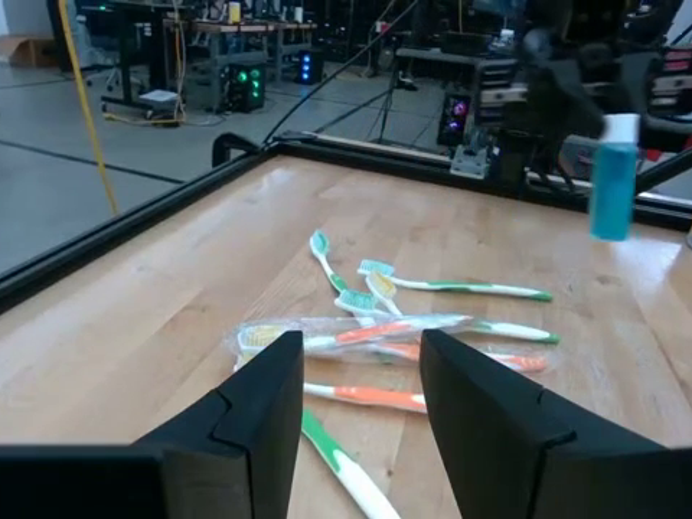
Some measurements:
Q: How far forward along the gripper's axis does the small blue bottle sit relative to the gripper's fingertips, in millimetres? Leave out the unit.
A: 242
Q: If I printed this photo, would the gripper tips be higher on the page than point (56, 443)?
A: yes
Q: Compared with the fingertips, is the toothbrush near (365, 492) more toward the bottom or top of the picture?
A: bottom
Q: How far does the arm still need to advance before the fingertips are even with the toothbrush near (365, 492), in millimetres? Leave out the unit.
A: 87
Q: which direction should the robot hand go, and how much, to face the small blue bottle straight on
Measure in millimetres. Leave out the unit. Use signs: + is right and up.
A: [+205, +20]
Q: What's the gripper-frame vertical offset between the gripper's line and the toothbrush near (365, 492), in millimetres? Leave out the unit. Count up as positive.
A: -134
